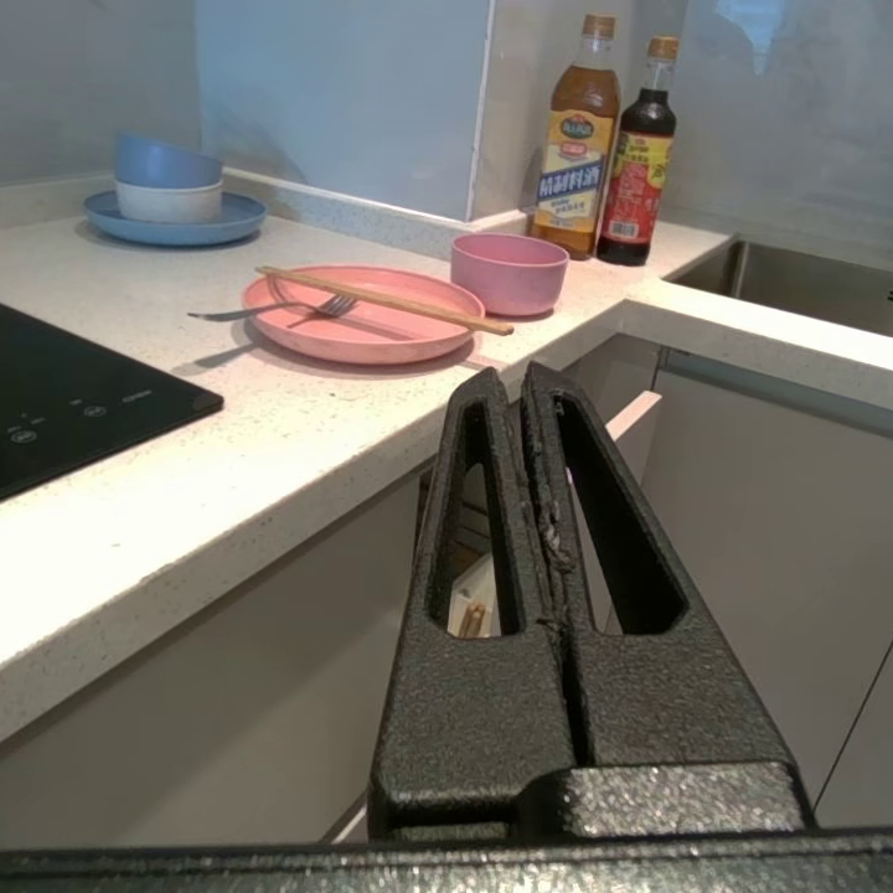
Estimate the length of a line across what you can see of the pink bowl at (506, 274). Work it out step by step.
Actual size ≈ 10.3 cm
Endpoints: (452, 269), (562, 280)
Size in the image = √((562 - 452)² + (280 - 269)²) = 111 px
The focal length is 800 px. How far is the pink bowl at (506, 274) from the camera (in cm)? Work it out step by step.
Distance from the camera = focal length × actual size / size in the image = 800 × 10.3 / 111 = 74.2 cm
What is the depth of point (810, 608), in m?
0.880
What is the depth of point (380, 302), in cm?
65.3
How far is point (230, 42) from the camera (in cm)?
97.3
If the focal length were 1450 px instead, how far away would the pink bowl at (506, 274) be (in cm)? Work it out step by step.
Distance from the camera = focal length × actual size / size in the image = 1450 × 10.3 / 111 = 134.5 cm
